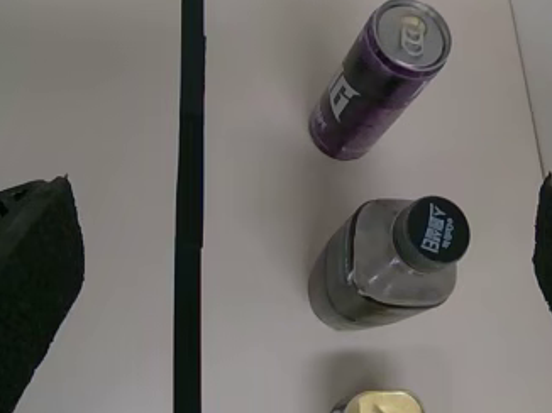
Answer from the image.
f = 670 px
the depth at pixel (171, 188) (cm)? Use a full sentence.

From the viewpoint of this photo, pixel (171, 188) is 50.4 centimeters away.

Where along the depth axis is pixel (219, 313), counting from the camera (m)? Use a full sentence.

The depth of pixel (219, 313) is 0.484 meters.

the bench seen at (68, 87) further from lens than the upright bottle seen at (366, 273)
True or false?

True.

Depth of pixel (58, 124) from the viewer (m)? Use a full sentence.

The distance between the lens and pixel (58, 124) is 0.502 meters.

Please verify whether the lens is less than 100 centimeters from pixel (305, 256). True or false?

True.

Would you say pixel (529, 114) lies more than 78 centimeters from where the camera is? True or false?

False.

